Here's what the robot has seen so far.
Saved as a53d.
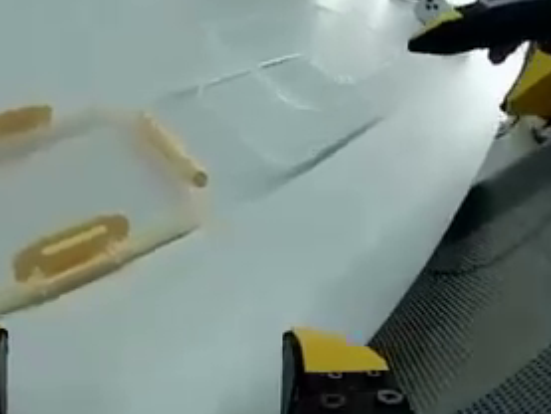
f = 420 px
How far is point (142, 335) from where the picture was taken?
Roughly 0.190 metres.
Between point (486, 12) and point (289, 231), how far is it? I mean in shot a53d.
0.203 metres or so.
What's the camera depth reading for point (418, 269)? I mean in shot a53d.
Maybe 0.283 metres.
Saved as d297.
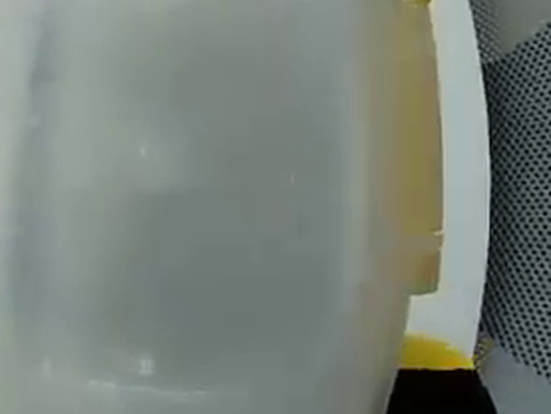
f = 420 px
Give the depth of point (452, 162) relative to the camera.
About 0.168 metres.
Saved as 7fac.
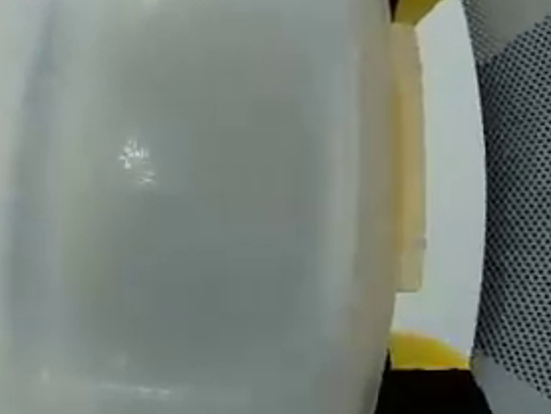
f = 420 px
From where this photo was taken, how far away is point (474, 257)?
0.189 metres from the camera.
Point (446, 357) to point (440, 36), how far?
The distance is about 0.154 metres.
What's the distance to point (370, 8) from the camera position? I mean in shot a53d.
It's 0.638 metres away.
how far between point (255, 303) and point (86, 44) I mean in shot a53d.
It comes to 0.270 metres.
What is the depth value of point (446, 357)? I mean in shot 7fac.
Maybe 0.093 metres.
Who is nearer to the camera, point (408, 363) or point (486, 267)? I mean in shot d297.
Point (408, 363).
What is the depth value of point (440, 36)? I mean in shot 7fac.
Estimated at 0.187 metres.
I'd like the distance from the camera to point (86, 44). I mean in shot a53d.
I'd say 0.326 metres.
